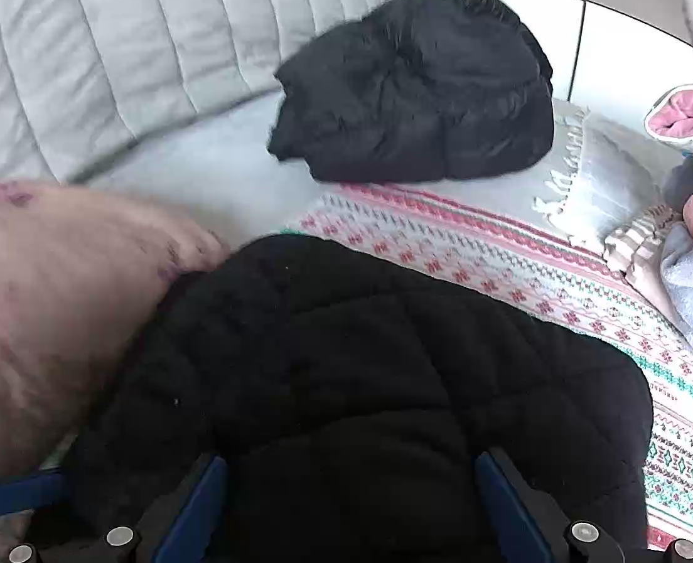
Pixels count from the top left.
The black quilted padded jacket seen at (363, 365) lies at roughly 14.7 cm from the camera.
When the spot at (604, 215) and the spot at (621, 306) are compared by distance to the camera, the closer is the spot at (621, 306).
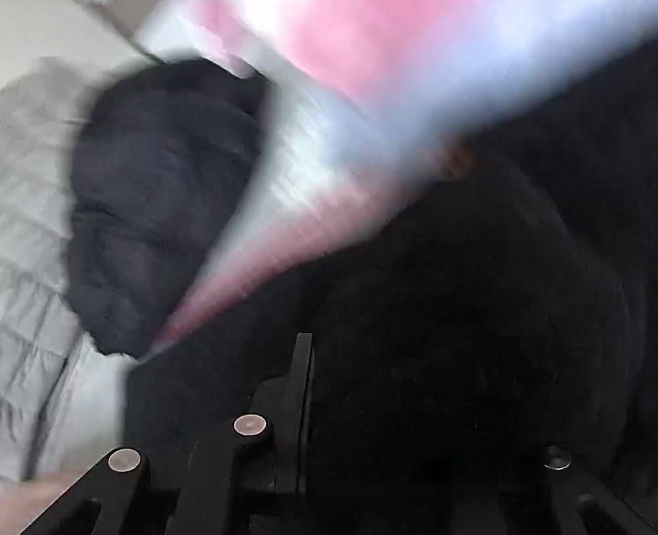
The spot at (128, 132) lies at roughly 43.4 cm from the camera.
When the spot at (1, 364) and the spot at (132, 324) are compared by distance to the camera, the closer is the spot at (132, 324).
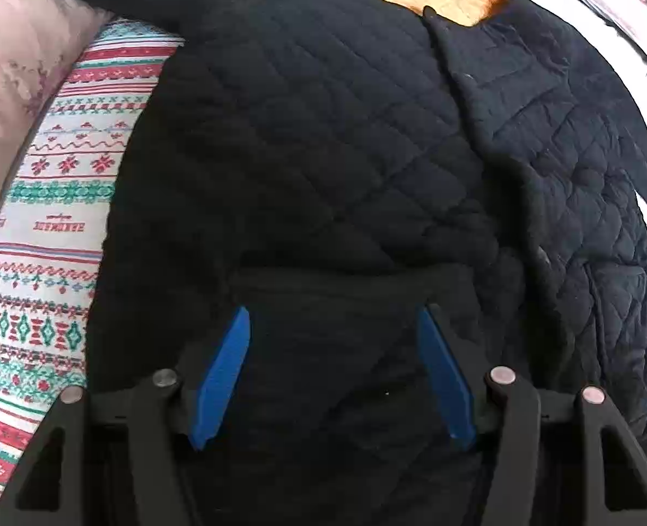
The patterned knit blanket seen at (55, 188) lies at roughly 16.7 cm from the camera.
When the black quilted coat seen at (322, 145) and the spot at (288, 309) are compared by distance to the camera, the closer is the spot at (288, 309).
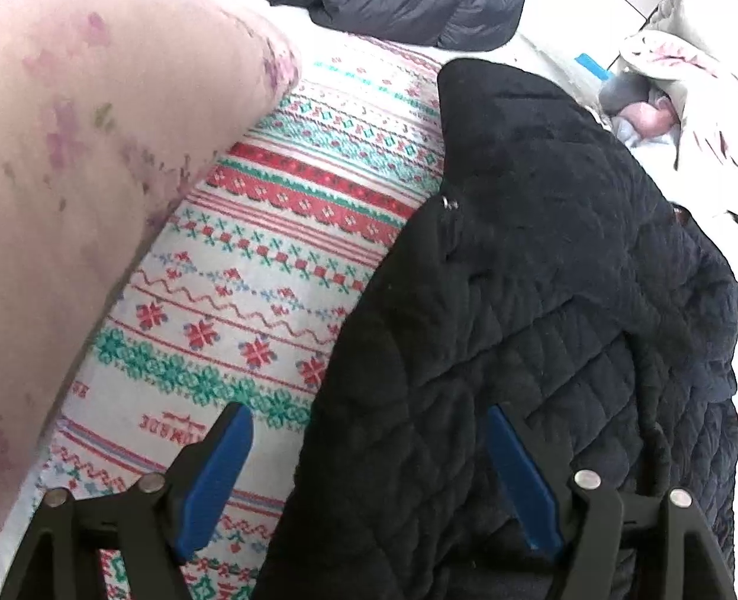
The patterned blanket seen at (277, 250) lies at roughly 18.9 cm from the camera.
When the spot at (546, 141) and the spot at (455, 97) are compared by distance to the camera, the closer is the spot at (546, 141).
